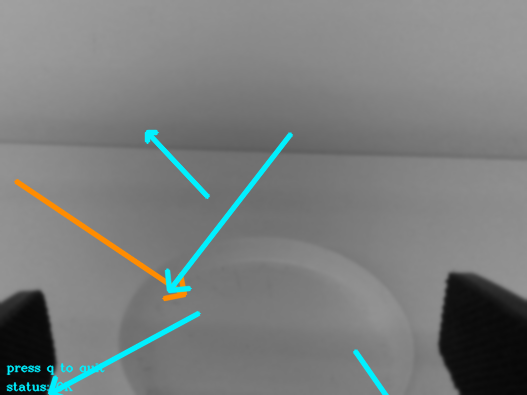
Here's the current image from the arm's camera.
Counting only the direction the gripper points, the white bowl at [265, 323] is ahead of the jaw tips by 19.3 cm.
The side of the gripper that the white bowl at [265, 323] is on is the right.
